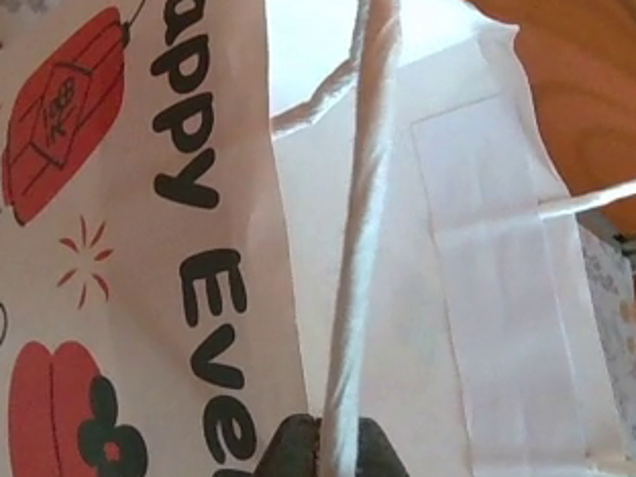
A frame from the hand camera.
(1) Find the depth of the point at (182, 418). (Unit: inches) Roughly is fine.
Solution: The camera is 6 inches from the point at (182, 418).
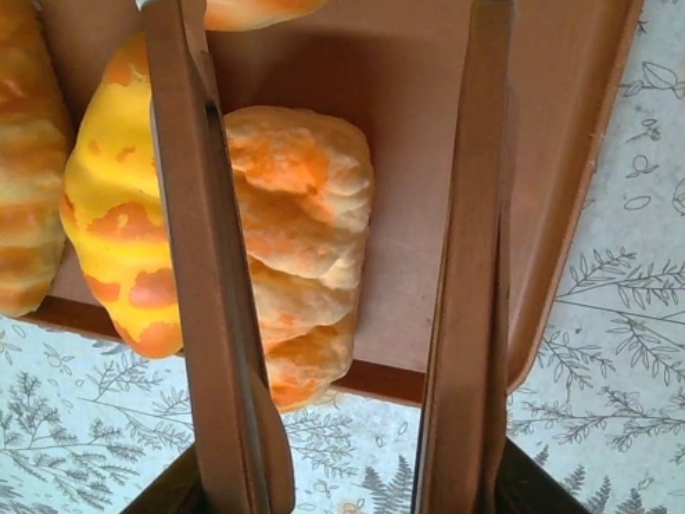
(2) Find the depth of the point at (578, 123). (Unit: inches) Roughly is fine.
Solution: The camera is 7 inches from the point at (578, 123).
